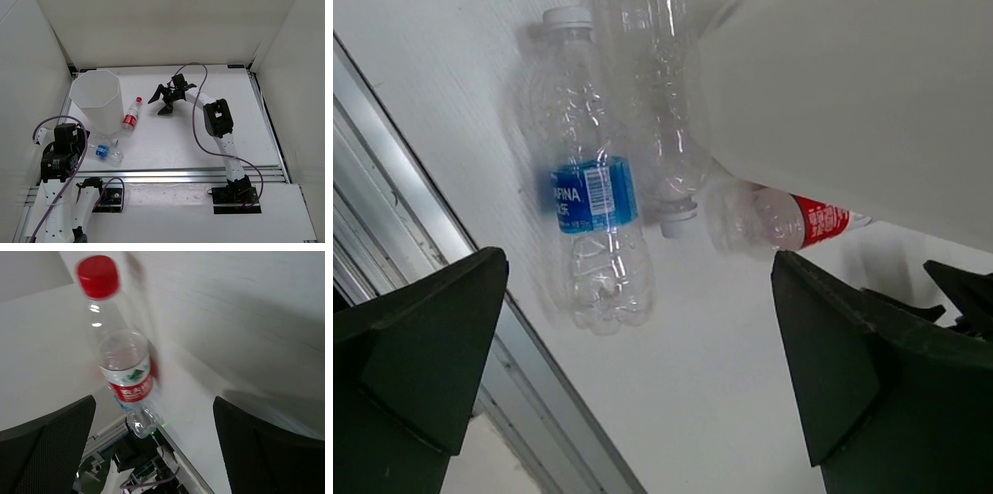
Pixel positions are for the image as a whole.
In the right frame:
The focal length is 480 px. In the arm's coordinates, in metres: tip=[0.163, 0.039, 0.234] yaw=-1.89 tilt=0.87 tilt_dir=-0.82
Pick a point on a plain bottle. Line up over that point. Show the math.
Plain bottle: at (663, 91)
Spot straight below the gripper: (492, 188)
Offset right in the picture ~ 0.124 m
Offset up in the picture ~ 0.071 m
Picture right, in the arm's axes = (cos(yaw), sin(yaw)) = (cos(-1.89), sin(-1.89)) = (-0.314, -0.949)
Picture up, in the arm's axes = (-sin(yaw), cos(yaw)) = (0.949, -0.314)
Move = offset right * picture right + offset up * picture up = 0.124 * (-0.314, -0.949) + 0.071 * (0.949, -0.314) = (0.028, -0.140) m
Goal = tip + move = (0.163, 0.039) + (0.028, -0.140) = (0.191, -0.101) m
Distance to move = sqrt(0.028**2 + (-0.140)**2) = 0.143 m
Lined up to begin with (within 0.02 m)? 0.143 >= 0.02, so no
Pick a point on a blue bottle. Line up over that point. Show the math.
Blue bottle: at (592, 208)
Spot straight below the gripper: (492, 188)
Offset right in the picture ~ 0.053 m
Offset up in the picture ~ -0.010 m
Picture right, in the arm's axes = (cos(yaw), sin(yaw)) = (cos(-1.89), sin(-1.89)) = (-0.314, -0.949)
Picture up, in the arm's axes = (-sin(yaw), cos(yaw)) = (0.949, -0.314)
Move = offset right * picture right + offset up * picture up = 0.053 * (-0.314, -0.949) + (-0.010) * (0.949, -0.314) = (-0.026, -0.047) m
Goal = tip + move = (0.163, 0.039) + (-0.026, -0.047) = (0.137, -0.008) m
Distance to move = sqrt((-0.026)**2 + (-0.047)**2) = 0.054 m
Lined up to begin with (within 0.02 m)? 0.054 >= 0.02, so no
